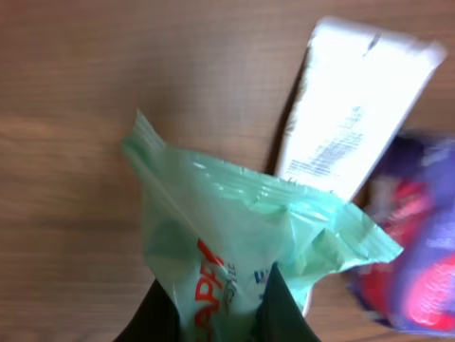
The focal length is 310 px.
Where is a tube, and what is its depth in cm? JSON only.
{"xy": [360, 105], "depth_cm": 20.2}
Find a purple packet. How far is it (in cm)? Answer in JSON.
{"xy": [445, 237], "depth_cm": 18.4}
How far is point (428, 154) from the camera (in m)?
0.186
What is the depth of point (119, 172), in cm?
22.2
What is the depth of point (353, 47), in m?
0.209
